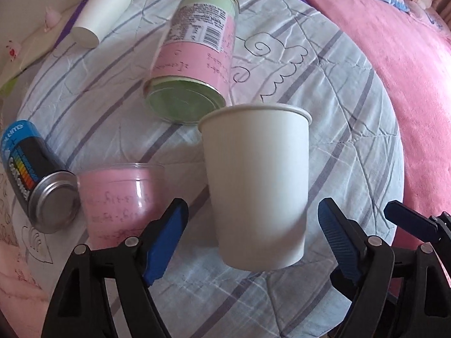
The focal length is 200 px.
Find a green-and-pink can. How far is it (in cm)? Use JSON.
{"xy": [187, 85], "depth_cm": 11.6}
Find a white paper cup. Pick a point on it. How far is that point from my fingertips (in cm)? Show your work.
Where the fingertips would meet: pixel (250, 199), depth ≈ 13.1 cm
White paper cup: pixel (255, 145), depth ≈ 9.6 cm
Forward = object depth - fingertip depth = 9.6 - 13.1 = -3.5 cm
Right of the fingertips ≈ 0.2 cm
Down from the fingertips ≈ -3.6 cm
Total distance = √(forward² + right² + down²) = √((-3.5)² + 0.2² + (-3.6)²) = 5.0 cm
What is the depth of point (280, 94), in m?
0.184
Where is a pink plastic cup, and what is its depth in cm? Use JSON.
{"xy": [122, 197], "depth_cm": 9.4}
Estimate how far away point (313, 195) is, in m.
0.154
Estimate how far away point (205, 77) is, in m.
0.118
